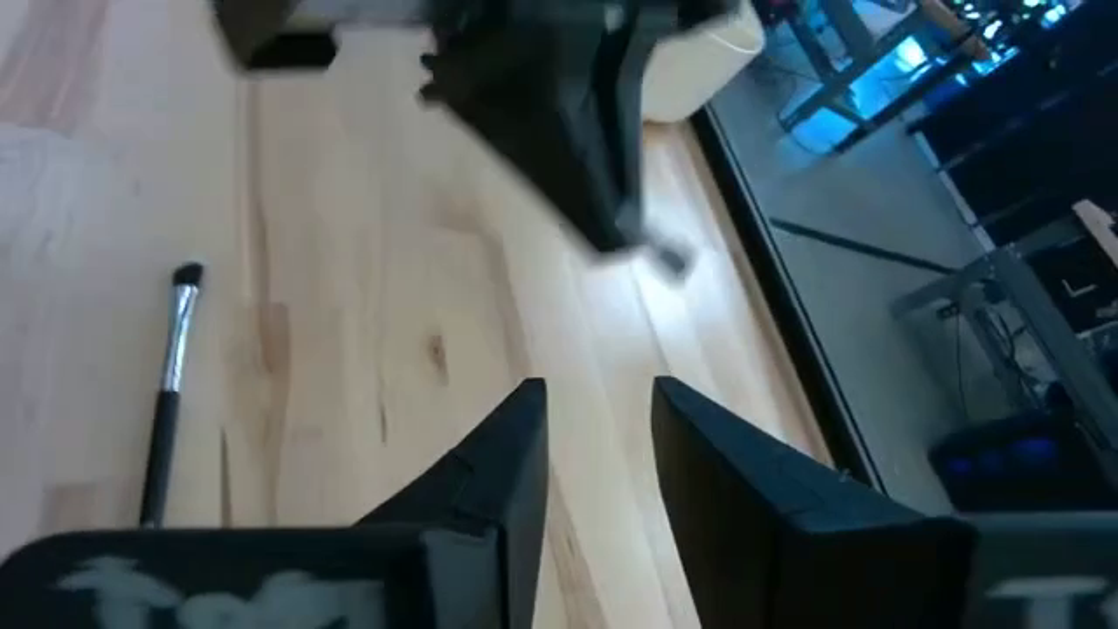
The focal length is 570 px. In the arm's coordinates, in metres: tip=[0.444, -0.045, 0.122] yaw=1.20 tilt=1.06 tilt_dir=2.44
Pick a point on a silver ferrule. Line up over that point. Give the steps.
Silver ferrule: at (184, 290)
Where the gripper would land: (395, 544)
Offset right in the picture ≈ -0.093 m
Offset up in the picture ≈ 0.073 m
Picture right, in the arm's axes = (cos(yaw), sin(yaw)) = (cos(1.20), sin(1.20)) = (0.362, 0.932)
Picture up, in the arm's axes = (-sin(yaw), cos(yaw)) = (-0.932, 0.362)
Move = offset right × picture right + offset up × picture up = -0.093 × (0.362, 0.932) + 0.073 × (-0.932, 0.362) = (-0.102, -0.060) m
Goal = tip + move = (0.444, -0.045) + (-0.102, -0.060) = (0.342, -0.105) m
Distance to move = √((-0.102)² + (-0.060)²) = 0.118 m
Lined up to begin with (within 0.02 m)? 0.118 ≥ 0.02, so no
